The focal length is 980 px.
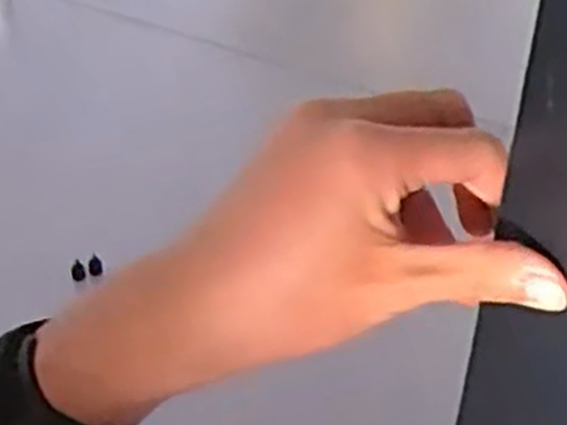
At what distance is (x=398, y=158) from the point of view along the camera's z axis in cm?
31.7

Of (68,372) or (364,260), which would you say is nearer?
(364,260)

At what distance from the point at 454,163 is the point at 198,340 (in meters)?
0.102

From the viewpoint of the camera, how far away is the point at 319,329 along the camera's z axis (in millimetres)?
329

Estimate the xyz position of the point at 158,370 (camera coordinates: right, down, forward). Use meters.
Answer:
(-0.042, 0.054, 0.331)

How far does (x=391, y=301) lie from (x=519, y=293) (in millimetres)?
41

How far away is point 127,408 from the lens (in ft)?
1.149

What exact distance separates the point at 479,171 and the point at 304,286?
0.230 feet

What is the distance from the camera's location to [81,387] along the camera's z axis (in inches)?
13.74

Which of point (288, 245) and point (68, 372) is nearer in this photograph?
point (288, 245)

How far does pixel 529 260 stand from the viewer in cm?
31.0

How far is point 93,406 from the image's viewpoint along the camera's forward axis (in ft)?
1.159

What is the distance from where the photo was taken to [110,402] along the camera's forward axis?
0.348 m

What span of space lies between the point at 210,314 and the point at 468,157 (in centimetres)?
9.9

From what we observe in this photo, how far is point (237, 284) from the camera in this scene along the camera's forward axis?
31.6cm

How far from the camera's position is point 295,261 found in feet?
1.029

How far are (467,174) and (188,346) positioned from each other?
0.109 meters

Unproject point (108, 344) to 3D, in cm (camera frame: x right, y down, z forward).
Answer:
(-6.1, 4.6, 34.2)

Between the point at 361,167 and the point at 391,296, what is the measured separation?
0.044m

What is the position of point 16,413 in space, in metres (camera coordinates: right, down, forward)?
(-0.102, 0.077, 0.370)
